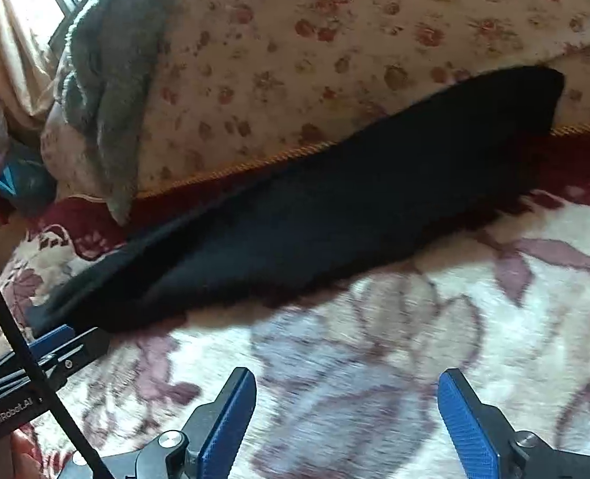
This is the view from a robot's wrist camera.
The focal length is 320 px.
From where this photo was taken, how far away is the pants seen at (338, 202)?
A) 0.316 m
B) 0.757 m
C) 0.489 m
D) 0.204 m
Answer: D)
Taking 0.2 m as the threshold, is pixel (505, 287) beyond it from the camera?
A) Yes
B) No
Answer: B)
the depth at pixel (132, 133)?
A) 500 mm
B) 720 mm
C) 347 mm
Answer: A)
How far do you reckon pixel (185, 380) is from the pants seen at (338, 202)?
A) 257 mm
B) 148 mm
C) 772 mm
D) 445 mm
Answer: B)
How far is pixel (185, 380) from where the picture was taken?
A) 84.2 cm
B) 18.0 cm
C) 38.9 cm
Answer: B)
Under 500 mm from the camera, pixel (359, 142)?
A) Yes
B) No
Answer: A)
